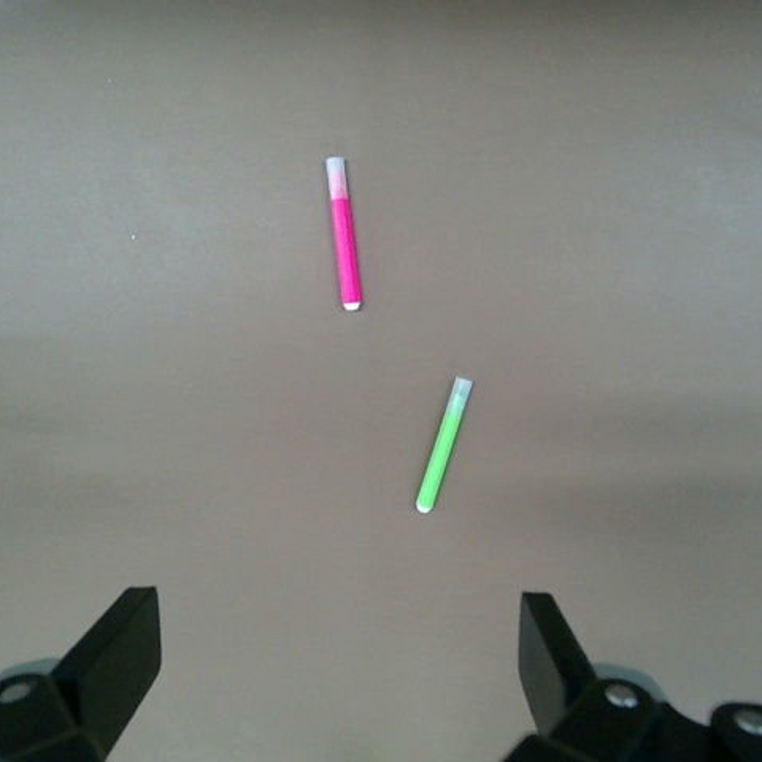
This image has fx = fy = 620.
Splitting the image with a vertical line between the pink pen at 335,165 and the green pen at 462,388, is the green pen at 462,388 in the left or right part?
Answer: right
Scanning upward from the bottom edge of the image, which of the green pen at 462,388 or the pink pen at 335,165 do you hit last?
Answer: the pink pen
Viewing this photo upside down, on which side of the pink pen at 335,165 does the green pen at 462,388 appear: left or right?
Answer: left
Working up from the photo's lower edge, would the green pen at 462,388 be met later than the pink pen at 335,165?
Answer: no
